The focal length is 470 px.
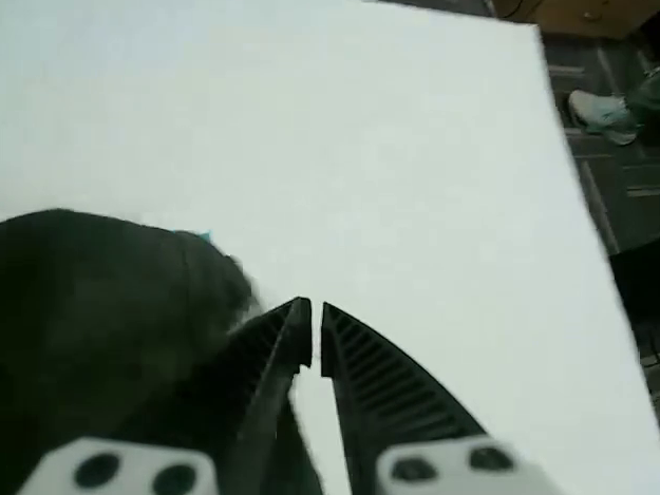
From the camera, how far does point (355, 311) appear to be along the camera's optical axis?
0.241m

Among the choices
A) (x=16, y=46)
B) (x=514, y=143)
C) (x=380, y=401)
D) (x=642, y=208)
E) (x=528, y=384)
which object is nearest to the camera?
(x=380, y=401)

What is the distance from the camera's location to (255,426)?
0.301 ft

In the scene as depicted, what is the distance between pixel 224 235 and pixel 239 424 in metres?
0.152

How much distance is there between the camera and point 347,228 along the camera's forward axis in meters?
0.253

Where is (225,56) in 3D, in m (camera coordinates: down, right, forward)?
(-0.102, -0.056, 0.257)

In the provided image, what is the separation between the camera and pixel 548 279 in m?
0.290

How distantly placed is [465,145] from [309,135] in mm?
102

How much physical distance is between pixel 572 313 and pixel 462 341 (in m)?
0.083

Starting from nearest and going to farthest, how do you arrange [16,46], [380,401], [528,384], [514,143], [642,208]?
1. [380,401]
2. [16,46]
3. [528,384]
4. [514,143]
5. [642,208]

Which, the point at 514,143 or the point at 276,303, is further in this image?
the point at 514,143

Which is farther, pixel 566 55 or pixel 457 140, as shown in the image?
pixel 566 55

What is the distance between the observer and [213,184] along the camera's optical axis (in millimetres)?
235

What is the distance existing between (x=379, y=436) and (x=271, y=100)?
0.696ft

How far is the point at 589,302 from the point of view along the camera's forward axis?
295 millimetres

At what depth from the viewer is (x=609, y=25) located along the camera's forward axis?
1.359 meters

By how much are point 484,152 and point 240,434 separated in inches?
10.30

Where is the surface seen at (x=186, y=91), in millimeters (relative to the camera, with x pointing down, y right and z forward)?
(-79, -73, 243)

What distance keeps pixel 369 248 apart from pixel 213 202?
8.3 cm

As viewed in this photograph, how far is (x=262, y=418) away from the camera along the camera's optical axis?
9.7cm

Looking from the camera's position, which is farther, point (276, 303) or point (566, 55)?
point (566, 55)

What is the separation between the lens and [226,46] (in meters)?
0.259

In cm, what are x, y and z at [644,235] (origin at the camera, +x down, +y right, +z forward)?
(-3.0, 82.2, 123.3)
